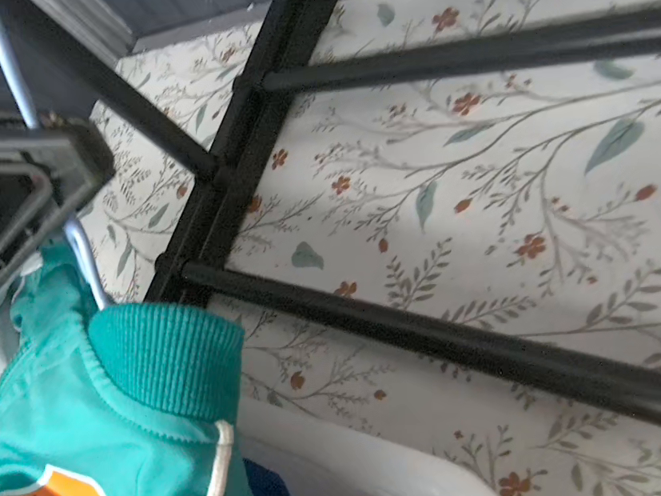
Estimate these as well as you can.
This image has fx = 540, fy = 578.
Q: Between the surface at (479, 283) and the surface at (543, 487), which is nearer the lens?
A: the surface at (543, 487)
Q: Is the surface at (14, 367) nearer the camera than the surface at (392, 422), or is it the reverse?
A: the surface at (14, 367)
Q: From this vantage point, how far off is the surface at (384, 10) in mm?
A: 451mm
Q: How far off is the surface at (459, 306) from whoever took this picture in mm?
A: 309mm
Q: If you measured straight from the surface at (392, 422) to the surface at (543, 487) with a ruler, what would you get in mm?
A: 77mm
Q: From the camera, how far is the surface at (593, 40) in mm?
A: 304mm
